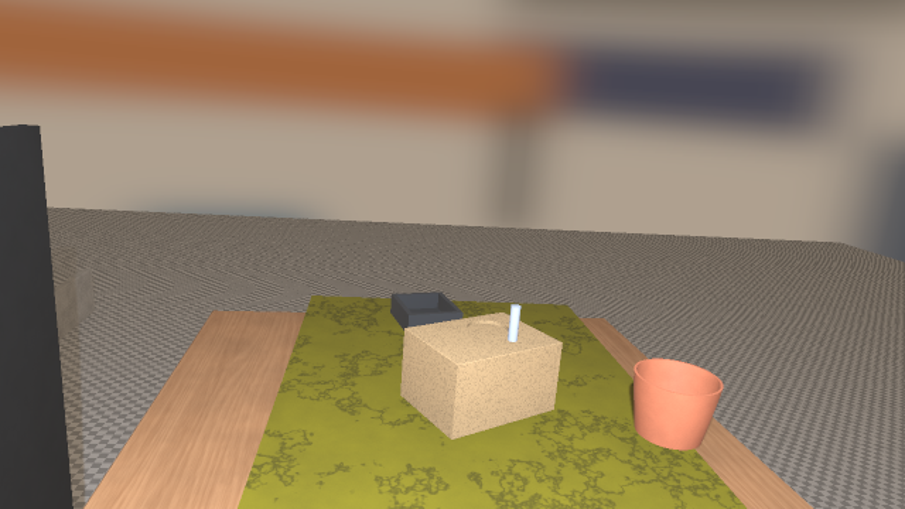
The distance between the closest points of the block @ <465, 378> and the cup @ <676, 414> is 70 millimetres.
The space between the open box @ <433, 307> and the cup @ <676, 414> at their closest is 261 millimetres.
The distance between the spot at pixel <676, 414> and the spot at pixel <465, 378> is 193 millimetres.
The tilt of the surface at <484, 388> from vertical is 0°.
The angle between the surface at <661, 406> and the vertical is 8°.
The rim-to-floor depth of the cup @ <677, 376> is 56 millimetres.
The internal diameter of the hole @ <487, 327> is 43 millimetres.
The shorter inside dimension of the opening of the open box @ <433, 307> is 62 millimetres.
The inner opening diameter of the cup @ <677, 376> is 76 millimetres.
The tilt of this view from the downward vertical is 76°.
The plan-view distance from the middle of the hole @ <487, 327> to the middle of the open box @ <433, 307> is 209 millimetres.
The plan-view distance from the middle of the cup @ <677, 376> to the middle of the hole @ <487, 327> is 187 millimetres.
